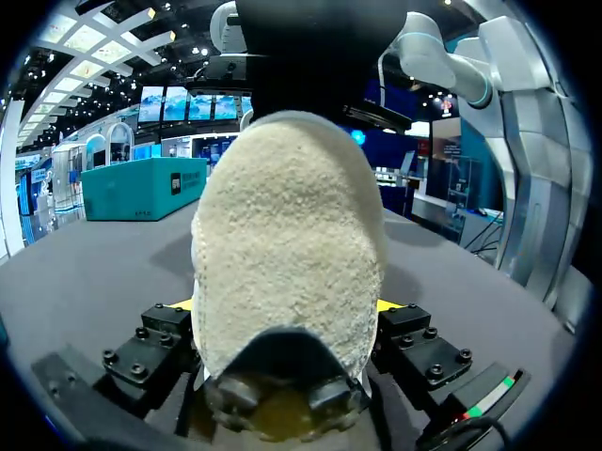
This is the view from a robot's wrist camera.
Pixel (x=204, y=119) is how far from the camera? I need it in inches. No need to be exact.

171 in.

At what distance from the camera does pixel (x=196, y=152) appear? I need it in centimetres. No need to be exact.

448 cm.

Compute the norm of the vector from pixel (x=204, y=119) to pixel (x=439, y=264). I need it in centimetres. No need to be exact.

562 cm.

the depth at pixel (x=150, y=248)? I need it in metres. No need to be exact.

0.24 m.

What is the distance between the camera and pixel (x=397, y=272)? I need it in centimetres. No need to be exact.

21 cm.

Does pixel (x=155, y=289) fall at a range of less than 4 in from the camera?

No.

